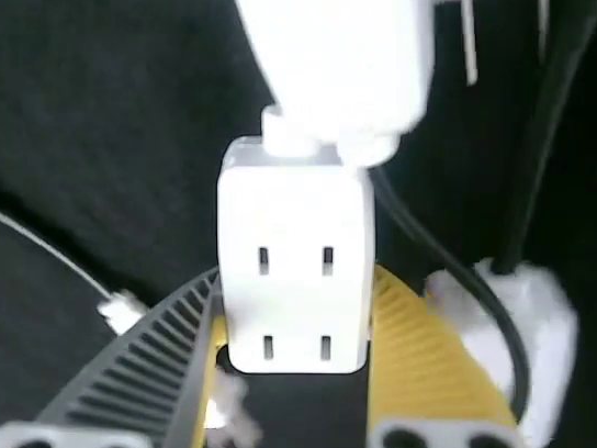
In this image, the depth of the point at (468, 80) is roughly 10 cm.
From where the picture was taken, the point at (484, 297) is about 10 cm away.
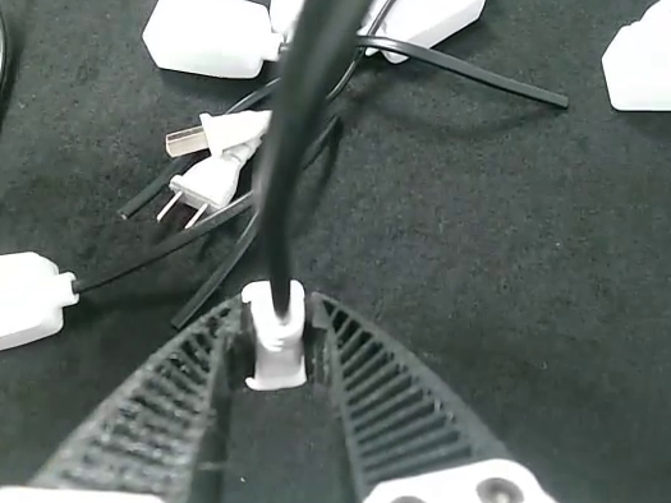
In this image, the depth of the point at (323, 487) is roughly 19 cm.
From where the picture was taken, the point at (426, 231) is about 22 cm away.
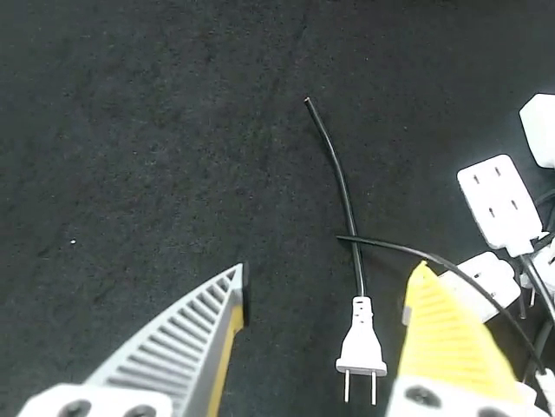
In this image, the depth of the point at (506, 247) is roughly 22 cm.
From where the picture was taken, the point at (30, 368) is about 19 cm away.
